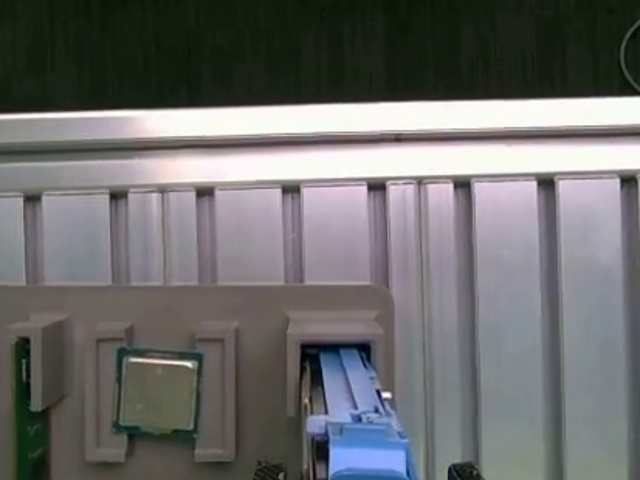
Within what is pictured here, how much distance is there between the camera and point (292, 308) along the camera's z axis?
10.86 inches

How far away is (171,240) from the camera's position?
281 mm

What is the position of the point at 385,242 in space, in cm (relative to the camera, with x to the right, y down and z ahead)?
(3.0, 0.1, 28.4)

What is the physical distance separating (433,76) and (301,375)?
37.25 inches

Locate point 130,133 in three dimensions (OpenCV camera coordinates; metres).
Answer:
(-0.086, -0.049, 0.280)

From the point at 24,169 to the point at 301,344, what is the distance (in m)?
0.152

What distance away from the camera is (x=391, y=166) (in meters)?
0.283

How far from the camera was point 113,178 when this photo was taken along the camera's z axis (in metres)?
0.281

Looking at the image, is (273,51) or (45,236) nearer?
(45,236)

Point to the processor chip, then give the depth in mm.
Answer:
(157, 392), 263 mm

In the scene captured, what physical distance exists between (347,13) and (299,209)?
0.903 metres

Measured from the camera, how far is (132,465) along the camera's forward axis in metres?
0.274

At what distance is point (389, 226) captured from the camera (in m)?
0.283

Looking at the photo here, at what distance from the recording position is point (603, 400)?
284mm

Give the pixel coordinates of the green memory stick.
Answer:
(28, 468)

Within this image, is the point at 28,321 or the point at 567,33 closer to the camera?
the point at 28,321

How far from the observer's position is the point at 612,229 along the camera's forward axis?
0.284 meters

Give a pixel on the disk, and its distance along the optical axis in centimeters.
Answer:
(361, 468), 13.0 centimeters

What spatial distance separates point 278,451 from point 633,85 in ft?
3.556

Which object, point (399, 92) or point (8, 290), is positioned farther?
point (399, 92)
